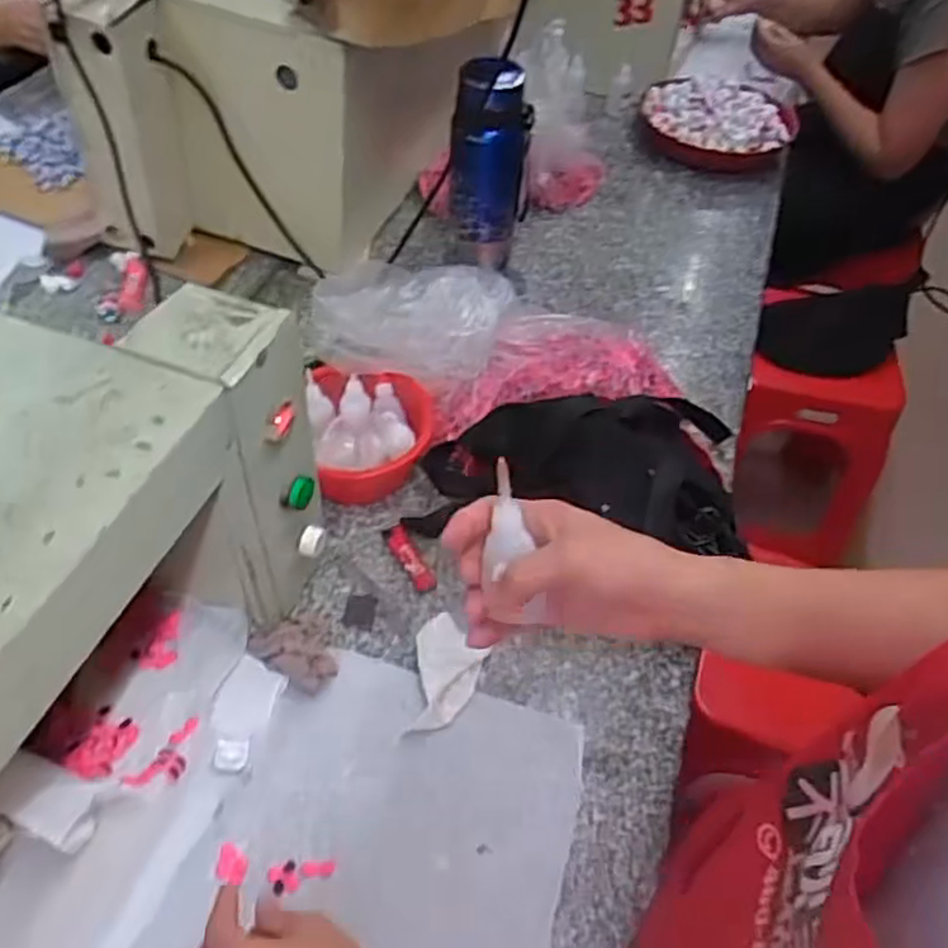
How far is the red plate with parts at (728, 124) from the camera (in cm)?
130.3
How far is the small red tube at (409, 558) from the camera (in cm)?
75.5
